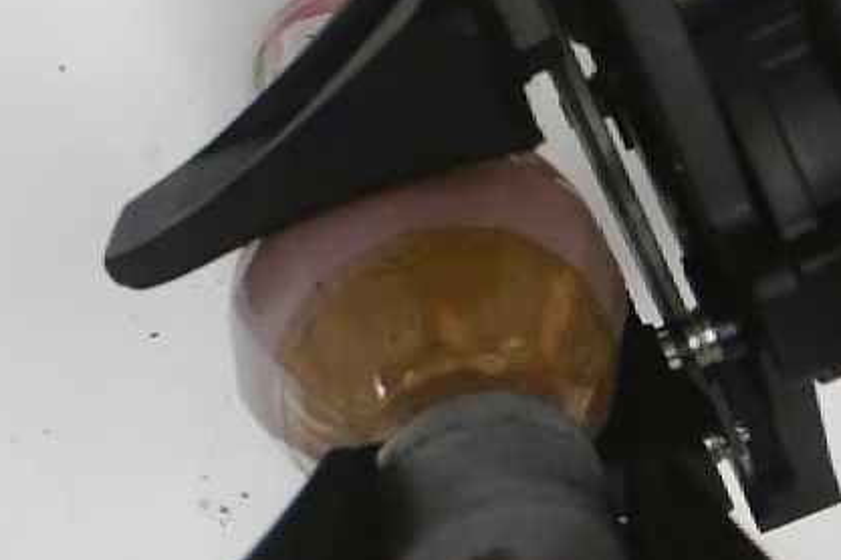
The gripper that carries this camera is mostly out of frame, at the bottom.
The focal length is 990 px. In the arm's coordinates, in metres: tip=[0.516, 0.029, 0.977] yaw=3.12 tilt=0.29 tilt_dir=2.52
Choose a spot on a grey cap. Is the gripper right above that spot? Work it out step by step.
Grey cap: pixel (499, 554)
Spot straight below the gripper: (505, 532)
Error right in the image ≈ -0.004 m
Error up in the image ≈ 0.013 m (measured in the arm's xy plane; from this camera angle, the point appears below the landing spot)
Image right, in the arm's axes = (cos(yaw), sin(yaw)) = (cos(3.12), sin(3.12)) = (-1.000, 0.022)
Image up, in the arm's axes = (-sin(yaw), cos(yaw)) = (-0.022, -1.000)
Move = error right · image right + error up · image up = -0.004 · (-1.000, 0.022) + 0.013 · (-0.022, -1.000) = (0.004, -0.013) m
Goal = tip + move = (0.516, 0.029) + (0.004, -0.013) = (0.520, 0.016) m
Distance to move = √(0.004² + (-0.013)²) = 0.014 m
Lined up (within 0.02 m)? 0.014 < 0.02, so yes
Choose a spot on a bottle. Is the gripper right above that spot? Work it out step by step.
Bottle: pixel (422, 313)
Spot straight below the gripper: (505, 532)
Error right in the image ≈ -0.004 m
Error up in the image ≈ 0.018 m
Image right, in the arm's axes = (cos(yaw), sin(yaw)) = (cos(3.12), sin(3.12)) = (-1.000, 0.022)
Image up, in the arm's axes = (-sin(yaw), cos(yaw)) = (-0.022, -1.000)
Move = error right · image right + error up · image up = -0.004 · (-1.000, 0.022) + 0.018 · (-0.022, -1.000) = (0.004, -0.018) m
Goal = tip + move = (0.516, 0.029) + (0.004, -0.018) = (0.520, 0.011) m
Distance to move = √(0.004² + (-0.018)²) = 0.018 m
Lined up (within 0.02 m)? 0.018 < 0.02, so yes
